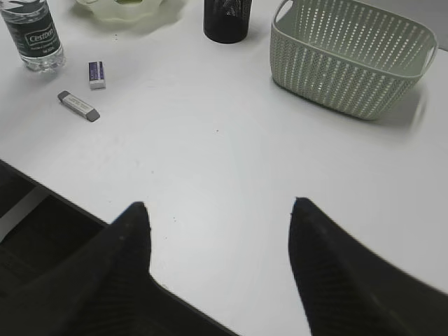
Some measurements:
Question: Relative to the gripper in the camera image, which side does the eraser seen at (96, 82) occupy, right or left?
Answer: Left.

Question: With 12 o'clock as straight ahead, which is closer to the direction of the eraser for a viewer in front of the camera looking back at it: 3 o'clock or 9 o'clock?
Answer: 3 o'clock.

